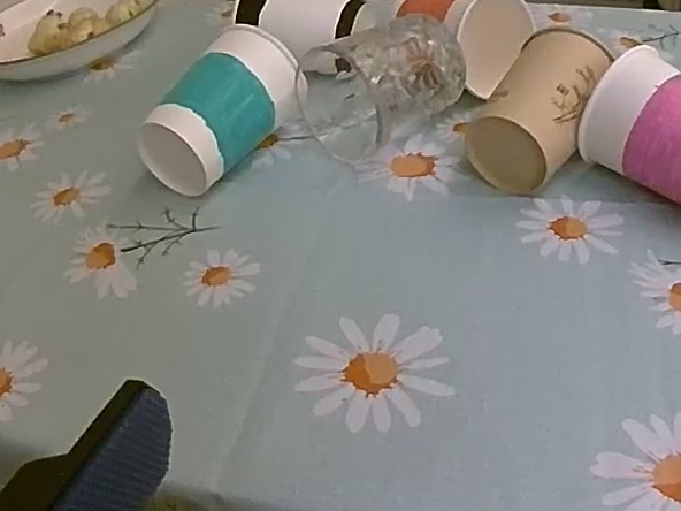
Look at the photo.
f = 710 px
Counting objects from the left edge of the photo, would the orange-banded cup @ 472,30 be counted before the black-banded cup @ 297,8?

no

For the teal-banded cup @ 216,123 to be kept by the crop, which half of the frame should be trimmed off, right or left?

right

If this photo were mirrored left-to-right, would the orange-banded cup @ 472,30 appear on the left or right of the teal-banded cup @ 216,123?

left

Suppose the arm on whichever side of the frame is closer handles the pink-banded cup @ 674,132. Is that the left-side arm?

no

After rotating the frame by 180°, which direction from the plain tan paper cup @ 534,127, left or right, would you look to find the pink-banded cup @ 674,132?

left

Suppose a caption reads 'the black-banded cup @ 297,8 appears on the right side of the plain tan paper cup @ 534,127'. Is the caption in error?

yes

